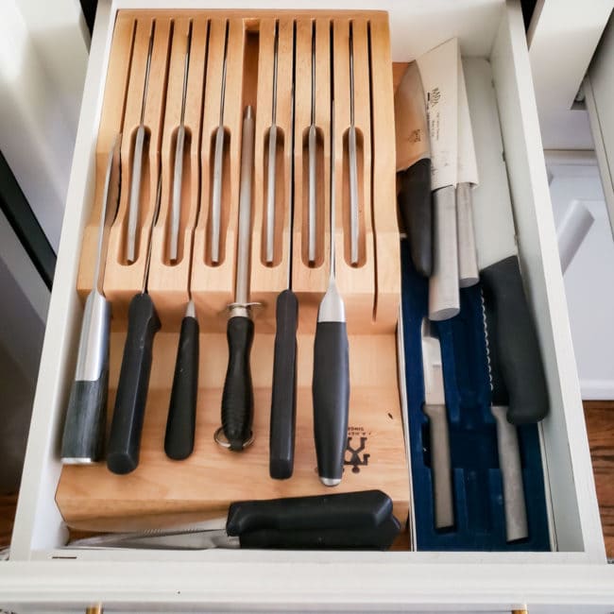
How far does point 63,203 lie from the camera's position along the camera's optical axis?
83 centimetres

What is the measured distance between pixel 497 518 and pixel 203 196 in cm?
39

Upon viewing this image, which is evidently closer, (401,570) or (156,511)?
(401,570)

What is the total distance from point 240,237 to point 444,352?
223 millimetres

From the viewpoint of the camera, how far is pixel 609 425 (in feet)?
3.92

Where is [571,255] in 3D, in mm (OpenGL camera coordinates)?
(399, 78, -1019)

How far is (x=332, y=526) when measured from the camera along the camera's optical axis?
0.51 meters

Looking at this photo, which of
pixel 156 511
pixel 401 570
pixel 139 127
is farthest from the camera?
pixel 139 127

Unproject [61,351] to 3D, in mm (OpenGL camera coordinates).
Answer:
(-200, -37, -548)

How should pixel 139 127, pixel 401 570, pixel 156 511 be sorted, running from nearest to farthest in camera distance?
pixel 401 570 < pixel 156 511 < pixel 139 127

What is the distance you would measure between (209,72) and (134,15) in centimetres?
11

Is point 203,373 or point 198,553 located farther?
point 203,373

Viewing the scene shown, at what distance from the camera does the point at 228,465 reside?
1.84 ft

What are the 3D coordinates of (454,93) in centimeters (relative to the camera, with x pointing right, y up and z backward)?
(16, 22, -71)

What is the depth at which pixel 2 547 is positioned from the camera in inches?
42.7

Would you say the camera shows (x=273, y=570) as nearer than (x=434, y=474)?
Yes

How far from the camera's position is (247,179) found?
646mm

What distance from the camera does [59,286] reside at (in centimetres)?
57

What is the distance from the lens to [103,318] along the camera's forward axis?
1.88ft

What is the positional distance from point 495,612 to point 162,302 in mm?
363

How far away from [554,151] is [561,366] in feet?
1.35

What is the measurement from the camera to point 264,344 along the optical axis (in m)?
0.63

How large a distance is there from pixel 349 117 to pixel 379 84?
0.16 ft
